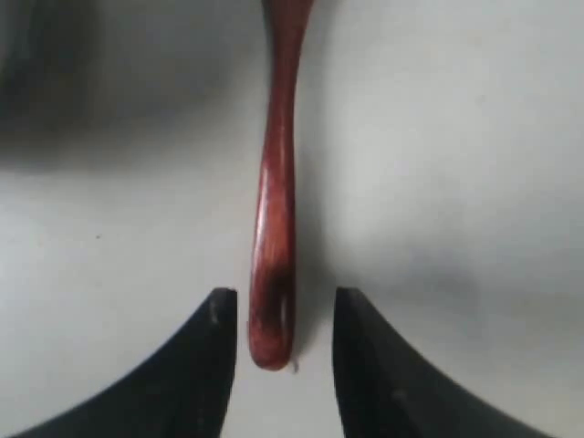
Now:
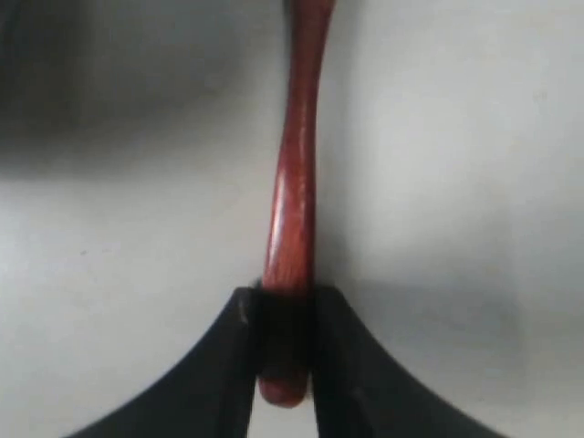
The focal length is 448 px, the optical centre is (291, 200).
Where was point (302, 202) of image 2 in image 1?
[283, 188]
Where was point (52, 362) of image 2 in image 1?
[62, 335]
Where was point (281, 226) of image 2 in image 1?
[264, 211]
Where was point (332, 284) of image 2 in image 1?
[310, 264]
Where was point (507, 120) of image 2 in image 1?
[459, 121]
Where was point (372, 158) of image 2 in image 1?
[343, 153]
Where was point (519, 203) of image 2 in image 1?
[472, 193]
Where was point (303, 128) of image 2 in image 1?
[282, 126]
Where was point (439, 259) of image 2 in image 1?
[403, 242]
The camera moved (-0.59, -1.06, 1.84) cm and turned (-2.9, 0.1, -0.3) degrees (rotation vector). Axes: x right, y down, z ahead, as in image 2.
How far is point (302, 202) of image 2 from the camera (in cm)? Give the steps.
In image 1: (283, 188)
Lens distortion: small
Without the rotation = (283, 188) rotated by (2.9, -0.1, 0.3) degrees = (282, 165)
Shift in y = 165 - 202 = -37 px
Pixels from centre = 165 - 200 = -35 px
Depth = (focal length * move down - pixels from centre * move ahead) / shift = (448 * (-1.06) - (-35) * 1.84) / (-37) = (-474.88 - (-64.4)) / (-37) = -410.48 / (-37) = 11.1 cm
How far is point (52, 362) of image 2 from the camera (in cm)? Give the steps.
In image 1: (62, 335)
Lens distortion: small
Without the rotation = (62, 335) rotated by (2.9, -0.1, 0.3) degrees = (64, 310)
Shift in y = 310 - 362 = -52 px
Pixels from centre = 310 - 200 = 110 px
Depth = (focal length * move down - pixels from centre * move ahead) / shift = (448 * (-1.06) - 110 * 1.84) / (-52) = (-474.88 - 202.4) / (-52) = -677.28 / (-52) = 13.0 cm
